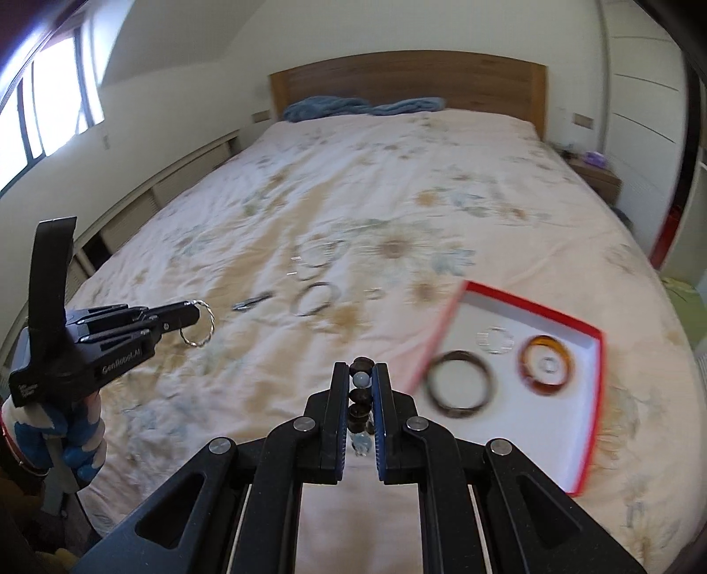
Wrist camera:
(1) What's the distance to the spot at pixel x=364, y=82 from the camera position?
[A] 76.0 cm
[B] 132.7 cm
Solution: [B]
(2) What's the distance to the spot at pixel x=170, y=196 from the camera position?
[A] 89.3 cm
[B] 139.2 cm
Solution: [B]
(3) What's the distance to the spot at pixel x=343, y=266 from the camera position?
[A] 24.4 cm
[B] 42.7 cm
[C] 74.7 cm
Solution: [B]
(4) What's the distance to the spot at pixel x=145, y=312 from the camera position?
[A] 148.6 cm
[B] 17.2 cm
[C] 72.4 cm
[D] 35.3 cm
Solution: [B]
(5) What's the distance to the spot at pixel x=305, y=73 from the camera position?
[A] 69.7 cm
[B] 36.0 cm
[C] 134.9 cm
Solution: [C]
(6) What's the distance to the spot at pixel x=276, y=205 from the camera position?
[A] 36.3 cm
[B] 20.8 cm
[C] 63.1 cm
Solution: [C]
